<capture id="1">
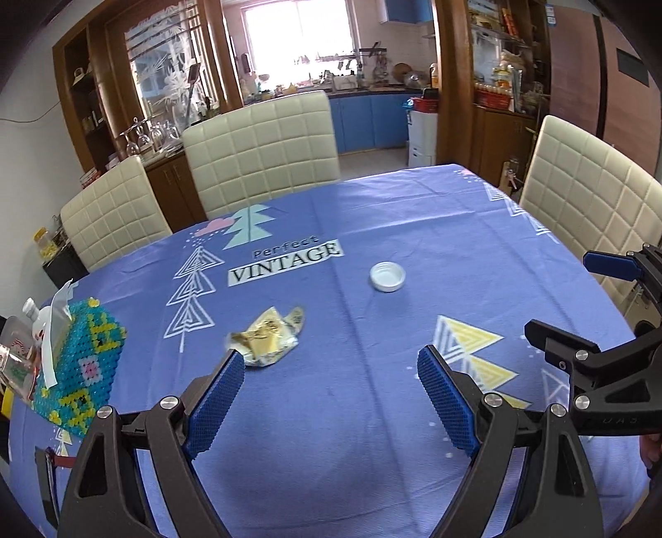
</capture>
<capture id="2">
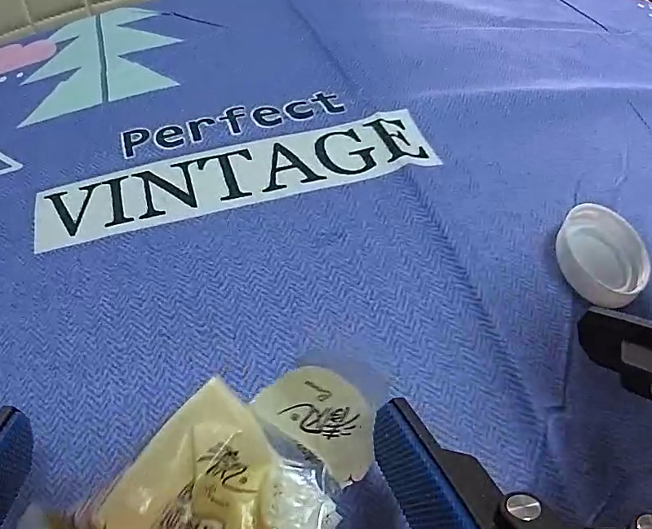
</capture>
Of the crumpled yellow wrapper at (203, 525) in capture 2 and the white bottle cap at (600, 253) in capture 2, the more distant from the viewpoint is the white bottle cap.
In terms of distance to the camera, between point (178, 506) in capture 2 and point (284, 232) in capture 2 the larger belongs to point (284, 232) in capture 2.
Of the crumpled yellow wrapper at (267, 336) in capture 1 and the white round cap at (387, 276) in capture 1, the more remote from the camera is the white round cap.
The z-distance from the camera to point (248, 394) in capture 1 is 0.229 m.
